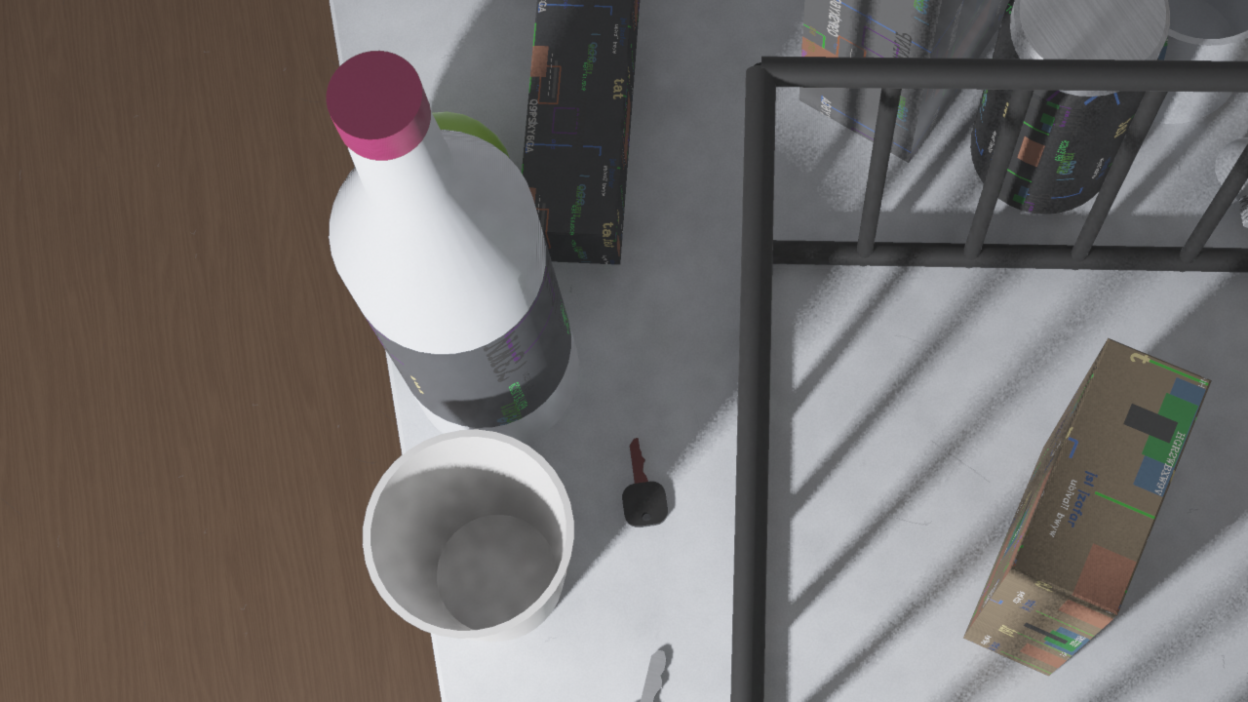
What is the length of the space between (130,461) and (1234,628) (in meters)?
0.990

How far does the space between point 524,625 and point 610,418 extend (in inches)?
4.98

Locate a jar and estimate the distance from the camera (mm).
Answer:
[1067, 122], 790 mm

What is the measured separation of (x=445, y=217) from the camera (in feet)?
2.174

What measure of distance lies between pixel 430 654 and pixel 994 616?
0.809m

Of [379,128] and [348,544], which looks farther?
[348,544]

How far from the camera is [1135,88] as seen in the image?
0.693 metres

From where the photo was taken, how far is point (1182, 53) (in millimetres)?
835

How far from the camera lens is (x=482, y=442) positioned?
2.580 ft

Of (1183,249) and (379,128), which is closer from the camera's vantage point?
(379,128)

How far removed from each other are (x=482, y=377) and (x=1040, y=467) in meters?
0.231

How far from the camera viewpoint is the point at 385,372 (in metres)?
1.581

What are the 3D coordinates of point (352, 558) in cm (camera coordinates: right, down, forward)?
(-21.4, 16.3, 153.8)

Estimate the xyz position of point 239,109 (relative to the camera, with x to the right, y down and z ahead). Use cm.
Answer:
(-32.7, -20.5, 165.7)

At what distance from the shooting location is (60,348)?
1604 mm

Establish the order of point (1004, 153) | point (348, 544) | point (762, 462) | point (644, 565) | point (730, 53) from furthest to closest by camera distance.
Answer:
point (348, 544) > point (730, 53) > point (644, 565) > point (1004, 153) > point (762, 462)

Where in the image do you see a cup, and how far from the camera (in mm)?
(470,536), 862 mm

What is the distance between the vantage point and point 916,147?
0.898 metres

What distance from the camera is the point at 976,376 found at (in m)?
0.873
